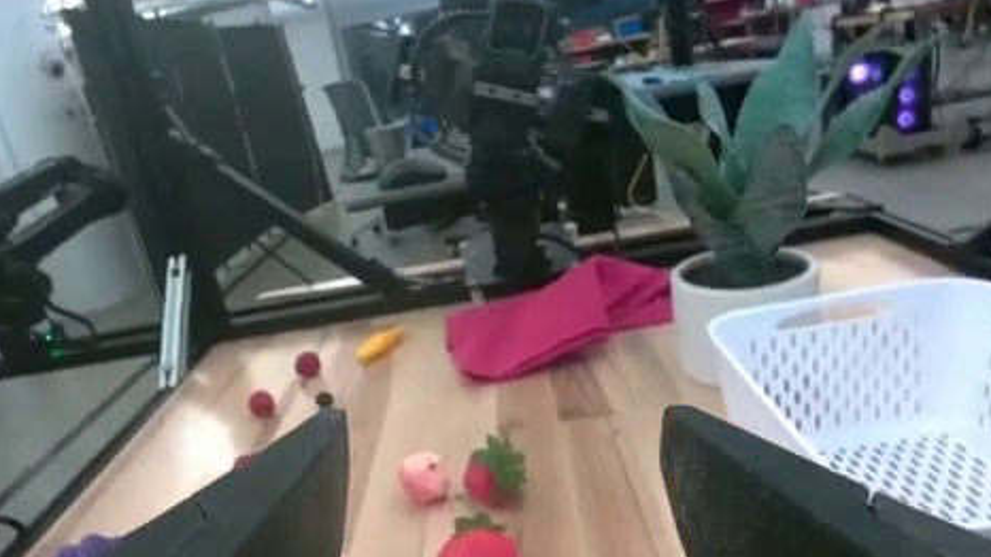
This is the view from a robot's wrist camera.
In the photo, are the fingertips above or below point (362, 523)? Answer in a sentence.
The fingertips appear above point (362, 523) in the photo.

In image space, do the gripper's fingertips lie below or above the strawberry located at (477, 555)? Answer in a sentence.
In the image, the gripper's fingertips are above the strawberry located at (477, 555).

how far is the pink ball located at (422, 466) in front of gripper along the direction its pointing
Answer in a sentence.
Looking down the gripper's axis, the fingertips are behind the pink ball located at (422, 466) by 26.4 centimeters.

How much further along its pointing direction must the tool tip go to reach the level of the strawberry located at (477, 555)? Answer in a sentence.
Along the tool axis, the strawberry located at (477, 555) sits beyond the tool tip by 16.8 centimeters.

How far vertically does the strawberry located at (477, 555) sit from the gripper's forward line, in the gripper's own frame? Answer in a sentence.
Looking through the wrist camera, the vertical separation between the gripper's forward line and the strawberry located at (477, 555) is 16.5 centimeters down.

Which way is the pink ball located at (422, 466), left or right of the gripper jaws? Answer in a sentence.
In this image, the pink ball located at (422, 466) sits on the gripper's left.

